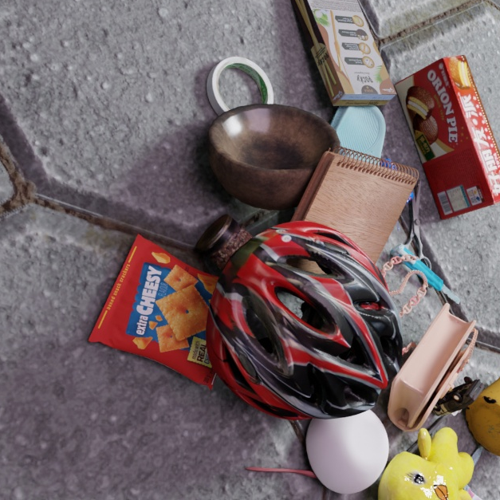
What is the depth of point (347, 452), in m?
0.894
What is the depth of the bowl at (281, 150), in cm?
90.8
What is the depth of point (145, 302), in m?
0.805
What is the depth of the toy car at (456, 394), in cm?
103.2
